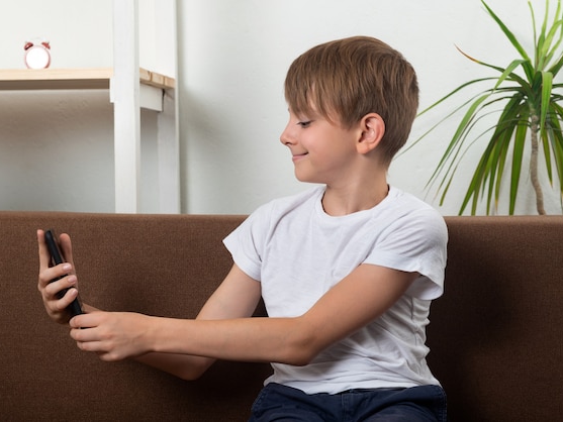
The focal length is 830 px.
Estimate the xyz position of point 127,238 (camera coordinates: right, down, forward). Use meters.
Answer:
(-0.25, 0.05, 1.36)

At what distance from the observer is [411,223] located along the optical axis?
1.13 metres

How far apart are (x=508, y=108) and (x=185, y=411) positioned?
1.18 m

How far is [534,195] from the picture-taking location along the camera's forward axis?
2261 millimetres

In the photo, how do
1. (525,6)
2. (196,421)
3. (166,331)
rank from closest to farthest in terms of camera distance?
1. (166,331)
2. (196,421)
3. (525,6)

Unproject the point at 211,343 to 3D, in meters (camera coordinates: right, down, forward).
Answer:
(-0.09, 0.17, 1.08)

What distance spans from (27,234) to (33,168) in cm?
109

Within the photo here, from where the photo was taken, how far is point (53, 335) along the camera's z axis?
53.5 inches

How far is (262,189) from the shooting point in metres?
2.32

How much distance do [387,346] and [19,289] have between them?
0.62m

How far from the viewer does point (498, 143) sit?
6.75ft

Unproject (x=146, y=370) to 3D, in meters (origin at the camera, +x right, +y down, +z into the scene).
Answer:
(-0.22, 0.26, 1.34)

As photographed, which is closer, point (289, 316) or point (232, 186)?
point (289, 316)

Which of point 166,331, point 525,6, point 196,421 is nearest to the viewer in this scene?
point 166,331

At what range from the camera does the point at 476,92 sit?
2242 mm

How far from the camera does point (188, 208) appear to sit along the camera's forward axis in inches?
92.7

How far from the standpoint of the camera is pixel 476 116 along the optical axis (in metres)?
2.26

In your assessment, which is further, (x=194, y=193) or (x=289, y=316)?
(x=194, y=193)

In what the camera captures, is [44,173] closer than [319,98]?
No

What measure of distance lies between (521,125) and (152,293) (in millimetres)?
1143

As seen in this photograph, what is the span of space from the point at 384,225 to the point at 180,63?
1.32m

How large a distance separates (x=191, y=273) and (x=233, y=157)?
1.02m

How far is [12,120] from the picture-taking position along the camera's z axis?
7.89 feet
